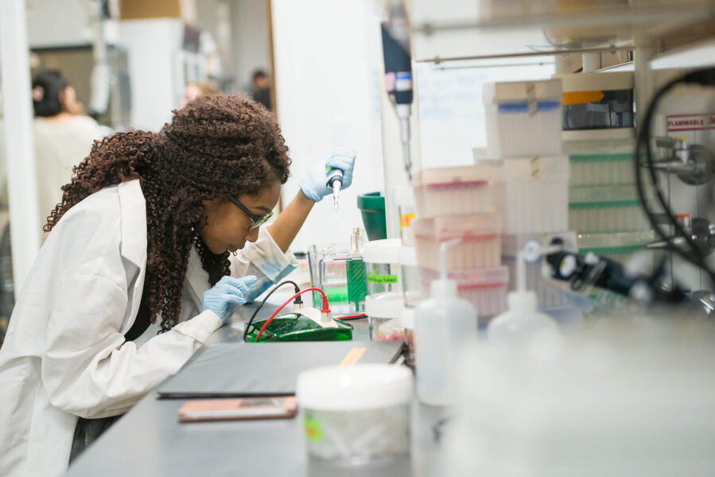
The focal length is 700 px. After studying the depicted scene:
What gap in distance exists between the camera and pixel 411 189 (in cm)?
100

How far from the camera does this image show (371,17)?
1168 mm

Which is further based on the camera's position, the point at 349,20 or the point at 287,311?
the point at 349,20

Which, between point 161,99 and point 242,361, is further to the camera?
point 161,99

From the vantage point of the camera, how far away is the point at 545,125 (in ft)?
2.97

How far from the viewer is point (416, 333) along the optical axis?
2.82ft

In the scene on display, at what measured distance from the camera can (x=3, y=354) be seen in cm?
126

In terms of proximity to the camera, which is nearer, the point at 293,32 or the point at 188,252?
the point at 188,252

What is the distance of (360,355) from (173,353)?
1.21 ft

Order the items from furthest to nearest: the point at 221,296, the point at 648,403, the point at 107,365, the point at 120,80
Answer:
the point at 120,80, the point at 221,296, the point at 107,365, the point at 648,403

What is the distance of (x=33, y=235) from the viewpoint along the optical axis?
3514 millimetres

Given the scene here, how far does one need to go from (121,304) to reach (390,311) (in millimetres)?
479

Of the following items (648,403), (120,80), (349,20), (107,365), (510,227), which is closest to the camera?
(648,403)

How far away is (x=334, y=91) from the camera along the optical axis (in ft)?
9.29

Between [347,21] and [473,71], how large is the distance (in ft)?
5.82

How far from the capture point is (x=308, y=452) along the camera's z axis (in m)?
0.71

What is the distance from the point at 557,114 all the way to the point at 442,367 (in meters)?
0.37

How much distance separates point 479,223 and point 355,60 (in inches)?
81.4

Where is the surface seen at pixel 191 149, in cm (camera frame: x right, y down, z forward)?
(-35, -19, 148)

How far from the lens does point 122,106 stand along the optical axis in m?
5.07

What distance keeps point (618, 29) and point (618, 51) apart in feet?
0.88

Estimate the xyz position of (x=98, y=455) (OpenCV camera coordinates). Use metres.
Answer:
(-0.28, 0.23, 0.75)

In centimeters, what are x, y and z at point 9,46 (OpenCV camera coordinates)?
(-171, -94, 343)
